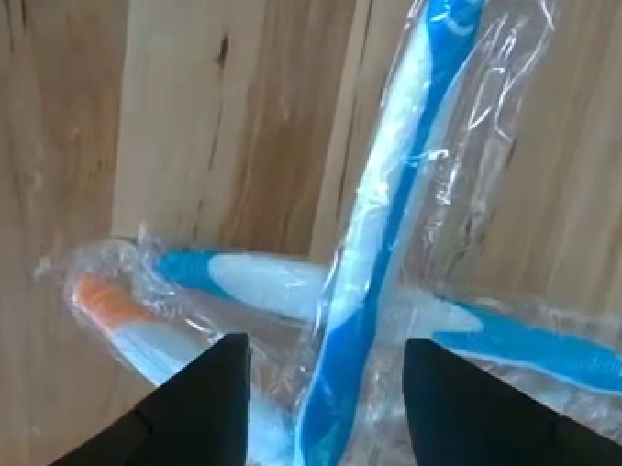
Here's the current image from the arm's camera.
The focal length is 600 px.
So how far away from us is the blue-and-white toothbrush located at <391, 211> in this picture? -> 11.5 centimetres
Please identify which of the spot at <542, 268> and the spot at <222, 149> is nearest the camera. -> The spot at <222, 149>
Now find how far the blue-and-white toothbrush located at <391, 211> is from the spot at <311, 43>. -> 3.7 centimetres
